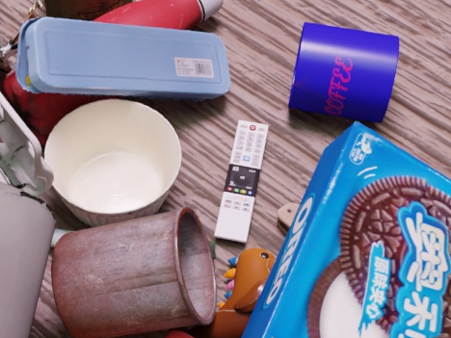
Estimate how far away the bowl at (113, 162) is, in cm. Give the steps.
Edge pixels: (45, 160), (181, 160)
Real size across the view ≈ 11.8 cm
Size in the image = 181 - 45 = 136 px
Focal length ≈ 880 px
Depth = focal length · real size / size in the image = 880 · 11.8 / 136 = 76.4 cm
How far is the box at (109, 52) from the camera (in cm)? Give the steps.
Edge pixels: (16, 54), (228, 63)
Real size across the view ≈ 18.8 cm
Size in the image = √((228 - 16)² + (63 - 54)²) = 212 px
Depth = focal length · real size / size in the image = 880 · 18.8 / 212 = 78.0 cm
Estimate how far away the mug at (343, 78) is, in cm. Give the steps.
Edge pixels: (294, 66), (394, 82)
Real size across the view ≈ 9.4 cm
Size in the image = √((394 - 294)² + (82 - 66)²) = 101 px
Depth = focal length · real size / size in the image = 880 · 9.4 / 101 = 81.9 cm
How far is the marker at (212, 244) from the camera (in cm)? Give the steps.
Edge pixels: (51, 237), (215, 247)
Real size across the view ≈ 14.0 cm
Size in the image = √((215 - 51)² + (247 - 237)²) = 164 px
Depth = focal length · real size / size in the image = 880 · 14.0 / 164 = 75.1 cm
